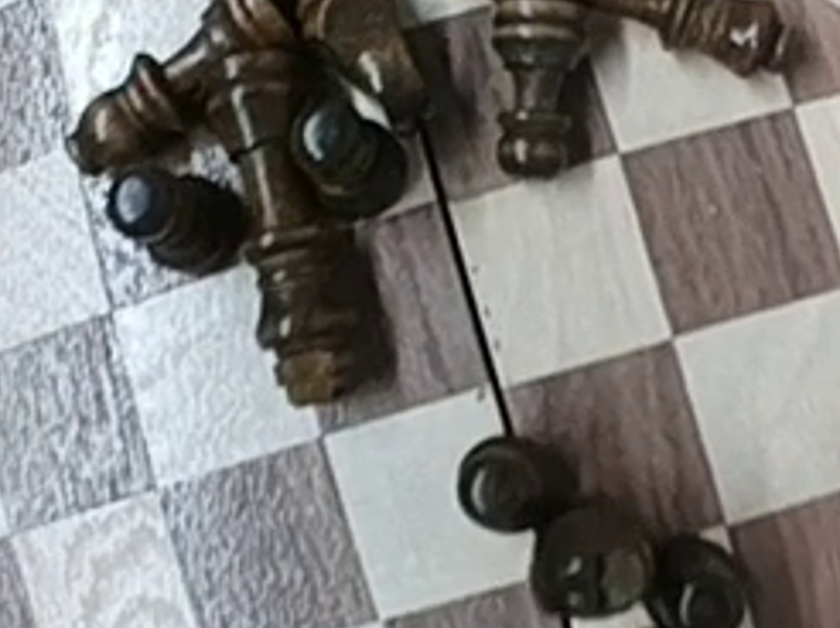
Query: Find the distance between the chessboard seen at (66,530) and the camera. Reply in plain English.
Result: Seen from the camera, the chessboard seen at (66,530) lies at a depth of 18 cm.
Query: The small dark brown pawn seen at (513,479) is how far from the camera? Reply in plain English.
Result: The range from the camera to the small dark brown pawn seen at (513,479) is 16 cm.
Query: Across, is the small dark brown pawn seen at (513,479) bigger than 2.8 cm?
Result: No.
